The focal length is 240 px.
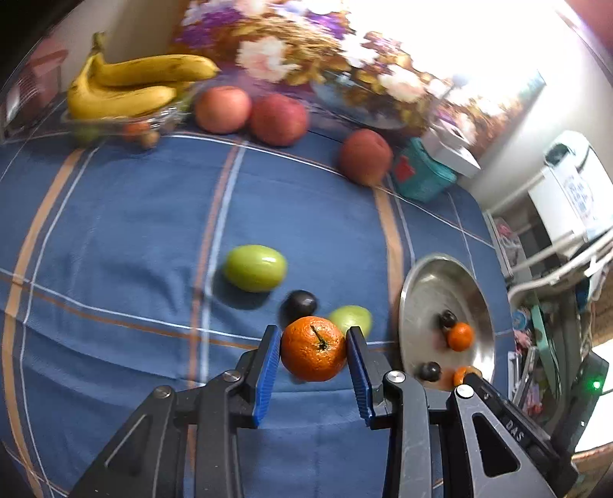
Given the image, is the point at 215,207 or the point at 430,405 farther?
the point at 215,207

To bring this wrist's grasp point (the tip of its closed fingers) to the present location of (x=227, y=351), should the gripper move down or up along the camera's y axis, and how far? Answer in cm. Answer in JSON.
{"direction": "down", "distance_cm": 3.1}

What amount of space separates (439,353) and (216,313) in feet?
0.890

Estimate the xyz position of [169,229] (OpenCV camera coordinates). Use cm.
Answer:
(-12.8, -3.6, 18.5)

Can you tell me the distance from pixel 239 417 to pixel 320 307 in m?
0.157

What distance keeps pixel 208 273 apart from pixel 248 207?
0.262 feet

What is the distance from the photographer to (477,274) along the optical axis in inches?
14.88

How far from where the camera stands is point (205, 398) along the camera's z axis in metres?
0.065

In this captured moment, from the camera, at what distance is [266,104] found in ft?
0.770

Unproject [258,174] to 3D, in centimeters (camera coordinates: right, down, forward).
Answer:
(-5.9, -10.7, 24.7)

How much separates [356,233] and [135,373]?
0.263 m

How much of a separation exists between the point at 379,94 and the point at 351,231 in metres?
0.227

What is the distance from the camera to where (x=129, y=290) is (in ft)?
0.499

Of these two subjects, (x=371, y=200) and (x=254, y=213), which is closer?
(x=254, y=213)

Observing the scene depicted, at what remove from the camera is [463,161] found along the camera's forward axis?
0.924ft

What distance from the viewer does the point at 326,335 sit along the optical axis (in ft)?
0.392

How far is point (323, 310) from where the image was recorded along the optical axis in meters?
0.218

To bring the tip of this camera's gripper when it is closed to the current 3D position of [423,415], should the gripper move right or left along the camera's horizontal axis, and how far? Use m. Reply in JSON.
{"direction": "right", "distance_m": 0.036}

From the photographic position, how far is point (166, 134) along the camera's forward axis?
0.216 m

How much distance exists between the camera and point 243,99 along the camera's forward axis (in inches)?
9.00

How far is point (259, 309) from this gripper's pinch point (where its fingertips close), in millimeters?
78

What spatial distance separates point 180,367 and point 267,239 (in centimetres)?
14.0

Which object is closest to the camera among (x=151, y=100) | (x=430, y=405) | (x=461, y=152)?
(x=430, y=405)

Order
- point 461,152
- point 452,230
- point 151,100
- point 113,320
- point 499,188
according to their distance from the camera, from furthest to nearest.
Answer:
point 499,188 > point 452,230 > point 461,152 > point 151,100 > point 113,320

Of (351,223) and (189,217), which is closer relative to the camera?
(189,217)

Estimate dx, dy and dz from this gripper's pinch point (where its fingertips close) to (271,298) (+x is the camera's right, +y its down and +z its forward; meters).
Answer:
(-0.034, -0.009, 0.073)

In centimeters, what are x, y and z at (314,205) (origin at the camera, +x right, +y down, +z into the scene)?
(0.5, -7.2, 26.0)
